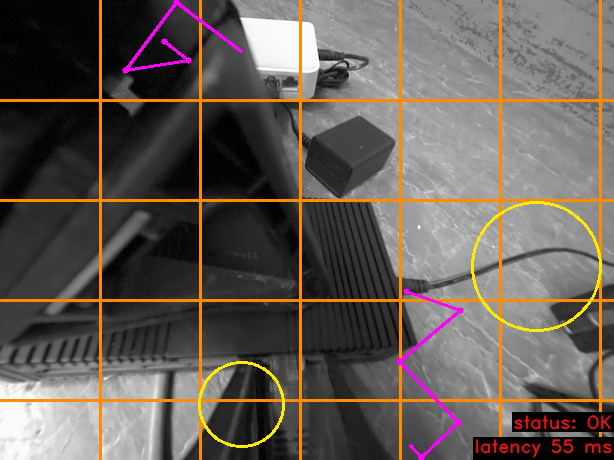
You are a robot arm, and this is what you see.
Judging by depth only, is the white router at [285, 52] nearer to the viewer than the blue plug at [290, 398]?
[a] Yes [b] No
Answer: [b]
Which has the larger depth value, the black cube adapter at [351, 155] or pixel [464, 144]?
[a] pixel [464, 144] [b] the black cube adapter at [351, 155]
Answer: [a]
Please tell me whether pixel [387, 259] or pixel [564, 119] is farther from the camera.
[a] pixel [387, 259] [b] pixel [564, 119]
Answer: [b]
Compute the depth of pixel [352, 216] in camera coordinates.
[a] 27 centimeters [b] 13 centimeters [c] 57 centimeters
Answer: [b]
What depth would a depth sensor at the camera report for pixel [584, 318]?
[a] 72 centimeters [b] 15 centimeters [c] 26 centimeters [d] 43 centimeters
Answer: [b]
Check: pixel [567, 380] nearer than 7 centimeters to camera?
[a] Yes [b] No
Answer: [b]
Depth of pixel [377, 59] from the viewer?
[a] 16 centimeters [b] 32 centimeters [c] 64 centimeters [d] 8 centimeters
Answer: [b]
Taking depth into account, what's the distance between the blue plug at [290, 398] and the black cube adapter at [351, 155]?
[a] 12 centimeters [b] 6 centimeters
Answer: [a]
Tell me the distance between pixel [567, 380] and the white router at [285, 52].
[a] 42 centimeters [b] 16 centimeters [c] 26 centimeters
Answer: [c]
